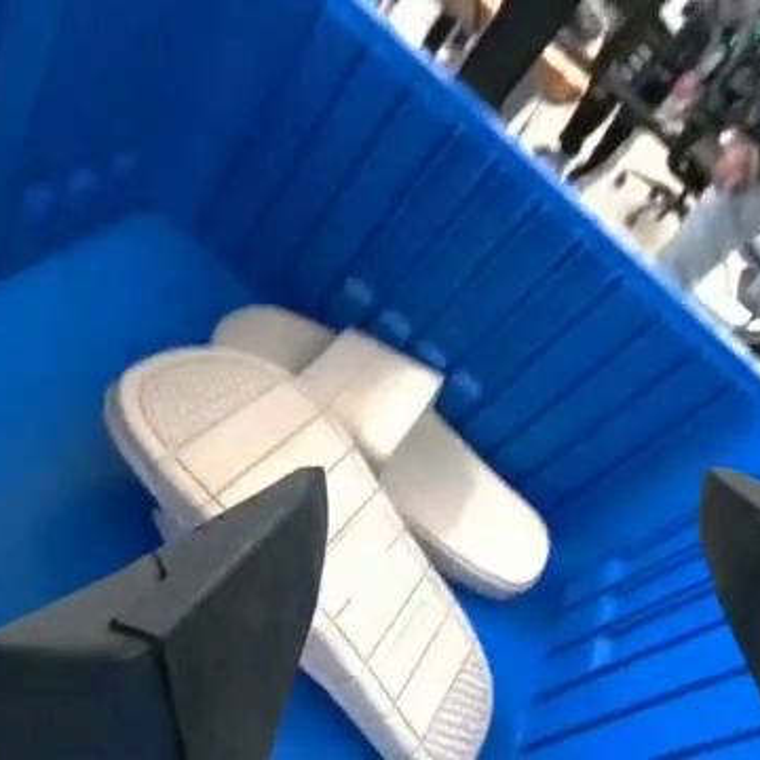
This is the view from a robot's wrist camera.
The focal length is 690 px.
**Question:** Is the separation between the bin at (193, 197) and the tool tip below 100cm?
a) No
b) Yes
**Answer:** b

